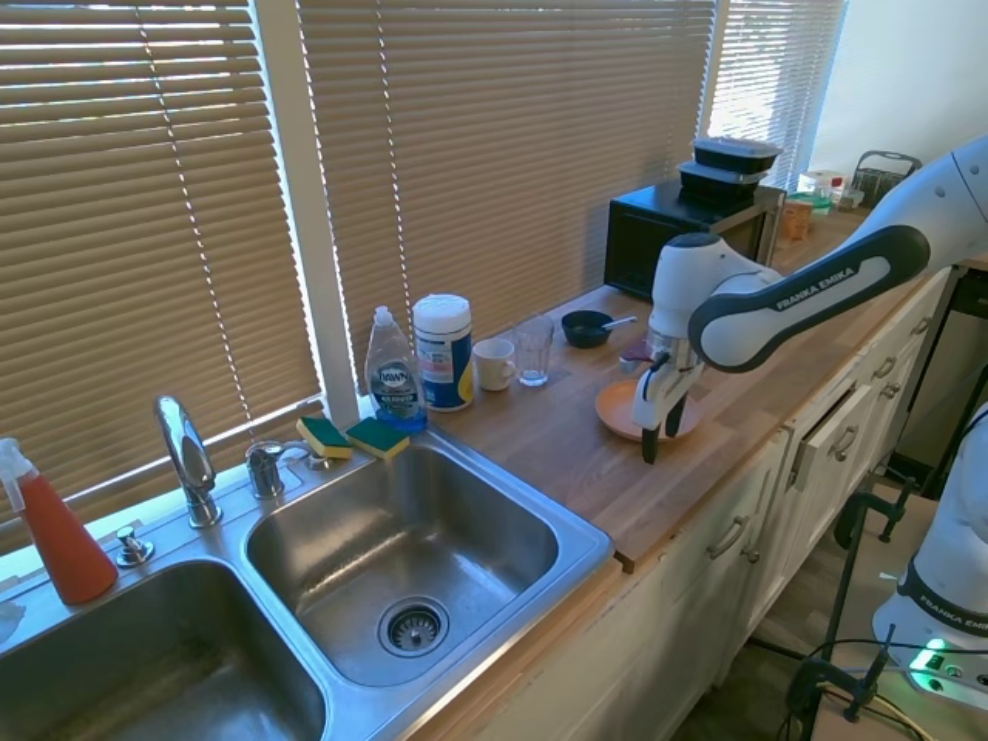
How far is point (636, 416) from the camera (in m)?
0.875
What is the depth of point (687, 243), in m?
0.804
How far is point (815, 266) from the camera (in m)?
0.670
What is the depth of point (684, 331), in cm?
84.5
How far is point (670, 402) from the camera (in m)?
0.906
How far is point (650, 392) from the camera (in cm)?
85.0
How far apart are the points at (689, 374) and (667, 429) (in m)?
0.125
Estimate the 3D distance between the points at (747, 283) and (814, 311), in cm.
10.2
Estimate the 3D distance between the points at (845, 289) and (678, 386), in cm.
29.7
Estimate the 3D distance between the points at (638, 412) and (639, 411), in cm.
0.4
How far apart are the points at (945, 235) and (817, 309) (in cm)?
13.4
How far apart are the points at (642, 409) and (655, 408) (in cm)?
1.8
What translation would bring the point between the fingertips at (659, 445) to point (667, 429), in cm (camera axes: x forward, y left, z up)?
2.7, -2.0, 2.2
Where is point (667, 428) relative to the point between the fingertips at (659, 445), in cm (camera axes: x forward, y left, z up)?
2.5, -2.0, 2.5
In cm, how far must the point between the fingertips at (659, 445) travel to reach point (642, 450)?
5.5
